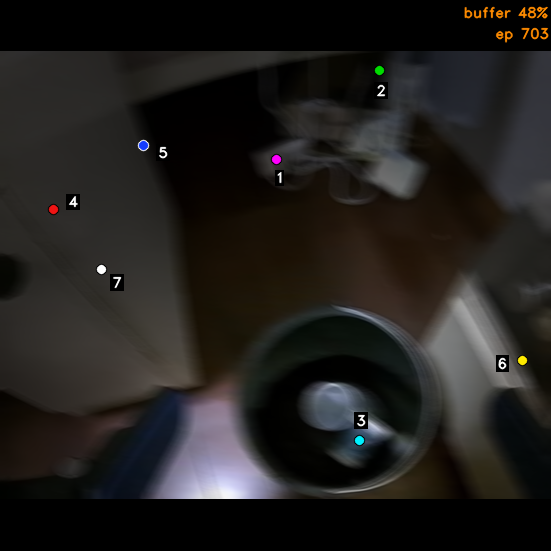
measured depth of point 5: 762 mm
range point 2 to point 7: 1008 mm
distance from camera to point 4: 308 mm
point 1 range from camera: 948 mm
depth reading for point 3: 540 mm
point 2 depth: 986 mm
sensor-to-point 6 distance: 313 mm
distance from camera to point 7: 397 mm
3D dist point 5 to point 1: 359 mm
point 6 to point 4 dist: 503 mm
